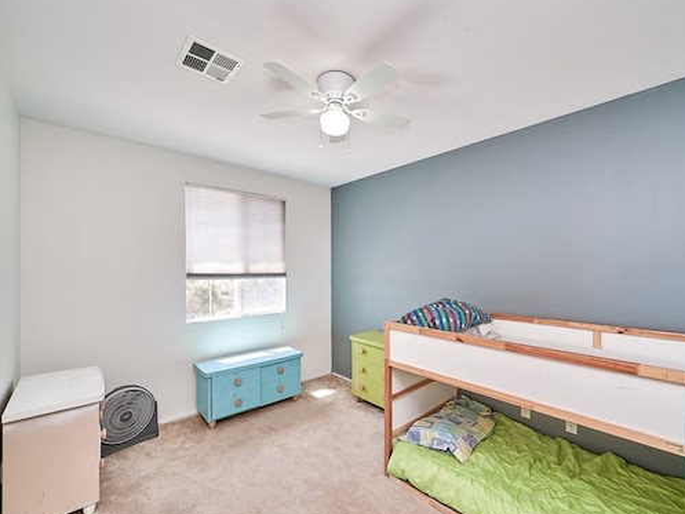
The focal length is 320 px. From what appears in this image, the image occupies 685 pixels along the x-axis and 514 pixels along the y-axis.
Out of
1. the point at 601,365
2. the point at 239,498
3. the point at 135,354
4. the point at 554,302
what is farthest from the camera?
the point at 135,354

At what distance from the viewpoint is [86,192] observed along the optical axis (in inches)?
104

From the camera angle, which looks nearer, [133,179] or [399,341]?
[399,341]

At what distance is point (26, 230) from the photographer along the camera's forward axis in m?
2.41

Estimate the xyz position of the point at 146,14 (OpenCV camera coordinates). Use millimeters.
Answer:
(-857, -1062, 1449)

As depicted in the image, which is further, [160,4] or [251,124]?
[251,124]

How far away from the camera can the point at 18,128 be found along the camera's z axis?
2.36m

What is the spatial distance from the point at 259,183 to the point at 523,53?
2719 mm

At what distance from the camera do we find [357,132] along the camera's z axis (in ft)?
8.72

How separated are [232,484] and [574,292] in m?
2.75

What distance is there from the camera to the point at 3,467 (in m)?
1.64

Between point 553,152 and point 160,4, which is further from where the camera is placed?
point 553,152

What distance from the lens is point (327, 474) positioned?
2178 millimetres

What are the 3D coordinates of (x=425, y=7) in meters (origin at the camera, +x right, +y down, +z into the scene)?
(0.36, -1.07, 1.38)

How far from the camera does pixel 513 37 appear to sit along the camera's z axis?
154 centimetres

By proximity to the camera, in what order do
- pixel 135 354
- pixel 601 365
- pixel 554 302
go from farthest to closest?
pixel 135 354 → pixel 554 302 → pixel 601 365

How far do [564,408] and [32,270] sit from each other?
3.54m

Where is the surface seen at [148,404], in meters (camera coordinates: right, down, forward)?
(-1.62, 1.24, 2.66)

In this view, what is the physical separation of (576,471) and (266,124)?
3134 millimetres

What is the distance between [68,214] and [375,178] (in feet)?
9.48

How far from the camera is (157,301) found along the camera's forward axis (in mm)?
2946

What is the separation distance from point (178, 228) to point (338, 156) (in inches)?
66.2

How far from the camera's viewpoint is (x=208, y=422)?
284 centimetres
